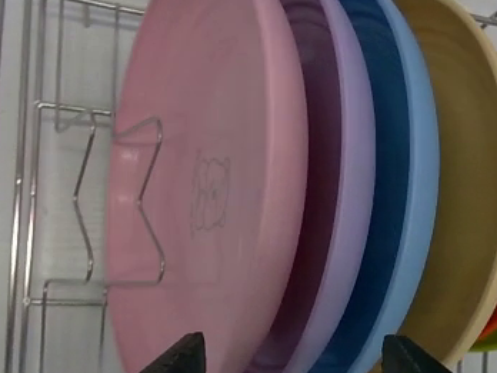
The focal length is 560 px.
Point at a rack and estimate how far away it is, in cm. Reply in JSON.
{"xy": [46, 267], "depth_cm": 32.4}
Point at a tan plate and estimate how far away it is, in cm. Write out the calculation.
Pixel: (482, 135)
Endpoints: (453, 1), (466, 352)
Apparent size = sqrt((466 - 453)**2 + (352 - 1)**2) = 351 px
True size ~ 13.5 cm
Depth = focal length * true size / apparent size = 560 * 13.5 / 351 = 21.5 cm
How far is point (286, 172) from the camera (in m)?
0.17
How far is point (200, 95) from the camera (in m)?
0.24
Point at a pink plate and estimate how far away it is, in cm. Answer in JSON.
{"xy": [212, 107], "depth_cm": 23.4}
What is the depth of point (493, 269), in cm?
19.6
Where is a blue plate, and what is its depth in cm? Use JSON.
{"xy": [404, 196], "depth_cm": 18.0}
